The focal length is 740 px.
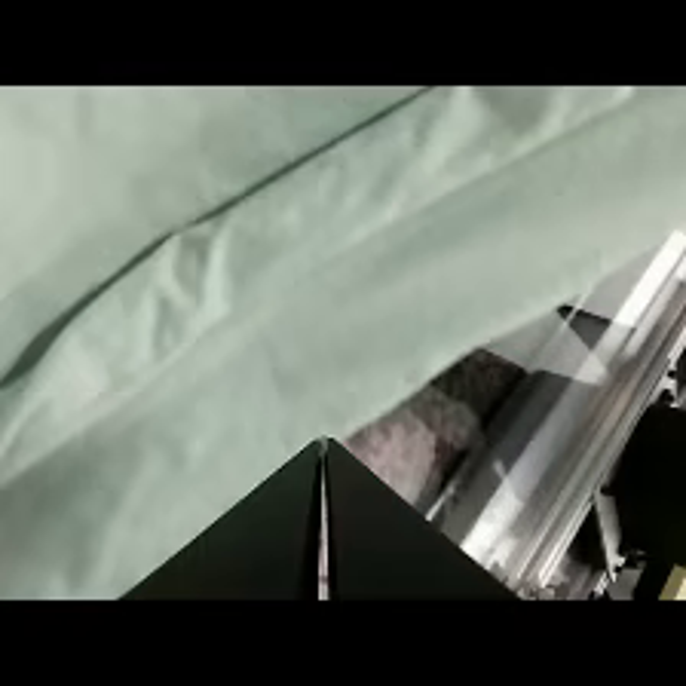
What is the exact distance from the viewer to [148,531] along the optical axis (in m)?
0.267

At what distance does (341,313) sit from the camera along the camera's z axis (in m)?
0.312

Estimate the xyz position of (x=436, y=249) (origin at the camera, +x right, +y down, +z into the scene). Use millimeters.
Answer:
(55, -50, 348)

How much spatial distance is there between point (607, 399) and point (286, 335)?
389 mm

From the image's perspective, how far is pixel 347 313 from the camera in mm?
315

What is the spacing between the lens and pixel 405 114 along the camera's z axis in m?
0.301

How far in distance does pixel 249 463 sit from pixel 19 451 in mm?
99

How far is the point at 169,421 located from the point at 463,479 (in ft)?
0.889

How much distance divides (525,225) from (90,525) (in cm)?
27.8

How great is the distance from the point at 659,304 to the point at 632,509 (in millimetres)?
173

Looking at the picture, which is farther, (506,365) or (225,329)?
(506,365)

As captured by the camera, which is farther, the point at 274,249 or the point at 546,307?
the point at 546,307

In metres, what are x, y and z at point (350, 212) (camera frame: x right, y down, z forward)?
(0.012, -0.056, 0.291)

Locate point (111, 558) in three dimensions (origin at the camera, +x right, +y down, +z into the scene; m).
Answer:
(-0.073, 0.071, 0.257)

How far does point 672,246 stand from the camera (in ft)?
1.940

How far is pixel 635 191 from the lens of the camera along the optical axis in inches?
19.65

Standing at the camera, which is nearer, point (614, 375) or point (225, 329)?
point (225, 329)

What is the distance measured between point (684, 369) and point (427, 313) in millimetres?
398

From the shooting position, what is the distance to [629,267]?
56.4cm

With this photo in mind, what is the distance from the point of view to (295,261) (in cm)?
27.7

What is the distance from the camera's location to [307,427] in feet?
1.044
